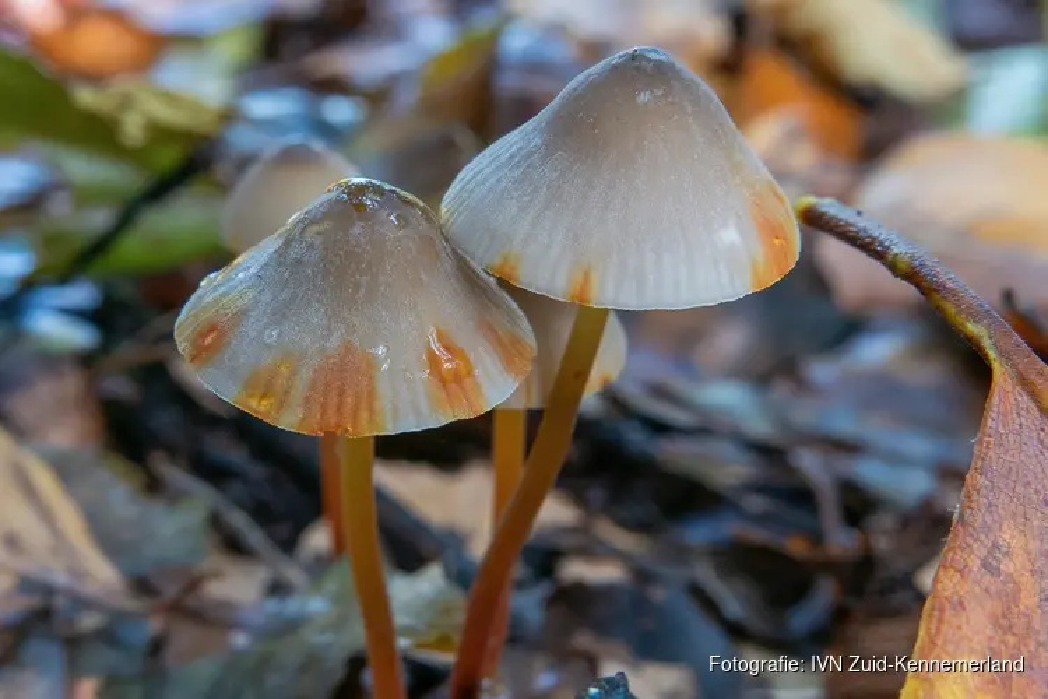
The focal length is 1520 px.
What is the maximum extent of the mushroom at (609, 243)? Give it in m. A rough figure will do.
About 0.05 m.
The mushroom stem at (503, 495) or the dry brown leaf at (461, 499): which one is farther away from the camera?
Farther: the dry brown leaf
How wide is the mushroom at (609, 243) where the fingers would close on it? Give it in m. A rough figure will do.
0.02 m, roughly.
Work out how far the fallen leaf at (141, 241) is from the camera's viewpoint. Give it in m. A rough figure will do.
It's 0.19 m away.
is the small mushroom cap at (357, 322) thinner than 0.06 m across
Yep.
